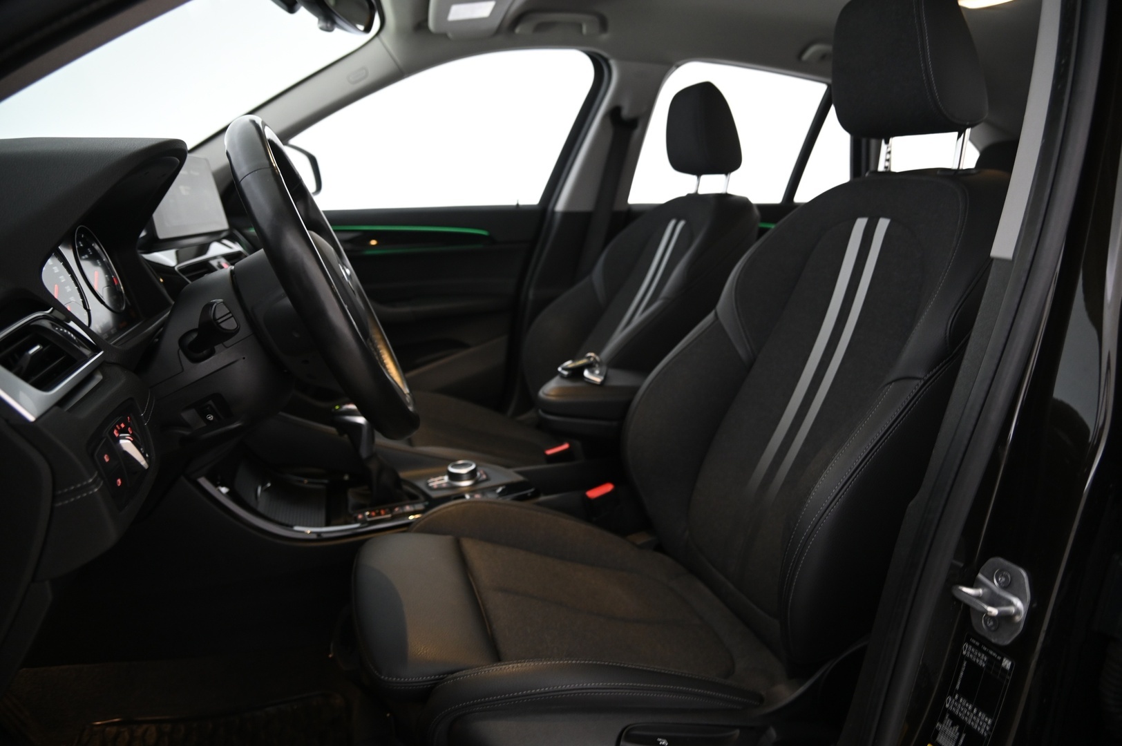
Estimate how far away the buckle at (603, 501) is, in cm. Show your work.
Endpoints: (585, 505), (617, 492)
Real size ≈ 5.9 cm
Apparent size = √((617 − 585)² + (505 − 492)²) = 35 px
Focal length ≈ 750 px
Distance from the camera = focal length × real size / apparent size = 750 × 5.9 / 35 = 126.4 cm
